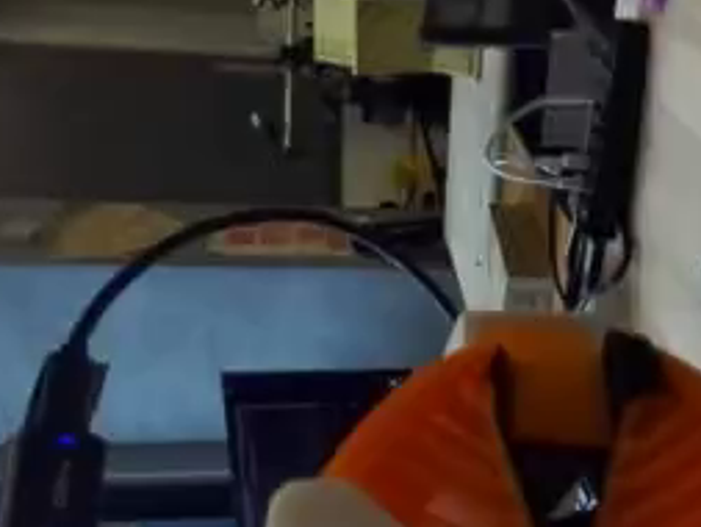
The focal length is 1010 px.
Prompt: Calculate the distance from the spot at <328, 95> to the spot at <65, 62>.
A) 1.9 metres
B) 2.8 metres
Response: A)

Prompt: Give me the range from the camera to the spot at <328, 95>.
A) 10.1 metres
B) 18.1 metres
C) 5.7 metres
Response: C)

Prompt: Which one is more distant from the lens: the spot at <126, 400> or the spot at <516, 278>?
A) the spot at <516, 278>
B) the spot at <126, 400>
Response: B)

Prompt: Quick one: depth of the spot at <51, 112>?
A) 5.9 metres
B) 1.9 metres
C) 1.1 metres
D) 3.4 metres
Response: A)

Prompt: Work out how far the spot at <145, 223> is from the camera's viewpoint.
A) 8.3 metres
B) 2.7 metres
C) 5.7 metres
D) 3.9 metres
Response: D)

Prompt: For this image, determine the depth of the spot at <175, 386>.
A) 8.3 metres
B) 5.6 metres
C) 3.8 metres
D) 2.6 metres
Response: C)

